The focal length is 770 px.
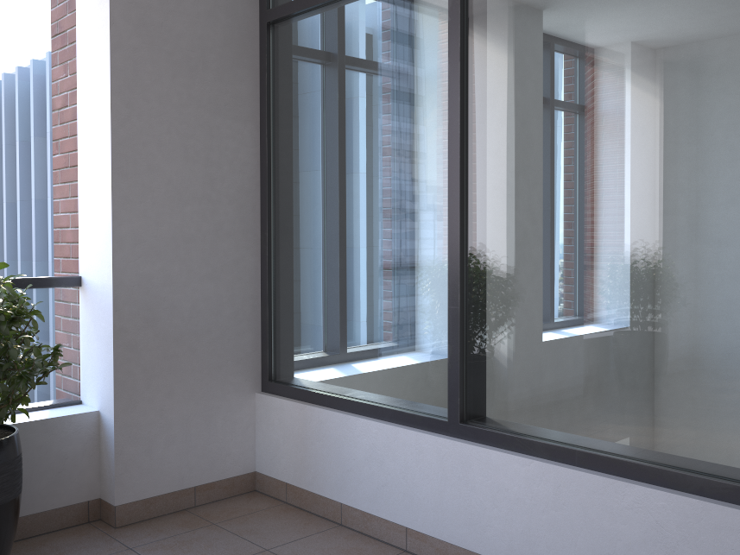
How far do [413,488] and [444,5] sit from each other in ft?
6.30

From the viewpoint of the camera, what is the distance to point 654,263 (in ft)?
7.87

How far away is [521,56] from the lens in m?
2.73

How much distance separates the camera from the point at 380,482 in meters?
3.24

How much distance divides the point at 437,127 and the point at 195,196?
1.25 metres

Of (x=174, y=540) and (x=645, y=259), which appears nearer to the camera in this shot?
(x=645, y=259)

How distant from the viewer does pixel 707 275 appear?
228 cm

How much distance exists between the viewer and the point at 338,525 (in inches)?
135

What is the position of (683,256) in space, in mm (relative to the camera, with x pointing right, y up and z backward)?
(952, 63, -2330)

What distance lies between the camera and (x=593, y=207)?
2542mm

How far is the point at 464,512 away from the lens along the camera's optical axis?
9.54 feet

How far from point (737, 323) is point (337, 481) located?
1884 millimetres

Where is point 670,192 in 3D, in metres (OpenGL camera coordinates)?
(0.92, 0.26, -2.35)

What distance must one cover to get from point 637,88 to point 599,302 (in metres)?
0.70

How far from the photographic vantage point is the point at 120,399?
3.38 meters

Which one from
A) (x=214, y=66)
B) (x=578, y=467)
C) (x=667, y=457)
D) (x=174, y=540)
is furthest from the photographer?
(x=214, y=66)

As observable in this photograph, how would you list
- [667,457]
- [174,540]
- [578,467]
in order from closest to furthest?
1. [667,457]
2. [578,467]
3. [174,540]

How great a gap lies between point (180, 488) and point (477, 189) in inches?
78.1

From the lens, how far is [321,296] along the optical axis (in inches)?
141

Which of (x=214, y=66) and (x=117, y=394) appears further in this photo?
(x=214, y=66)

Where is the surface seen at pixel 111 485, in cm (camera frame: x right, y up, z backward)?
(-114, -92, -339)

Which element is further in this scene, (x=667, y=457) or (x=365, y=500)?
(x=365, y=500)

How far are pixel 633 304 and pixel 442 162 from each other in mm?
953
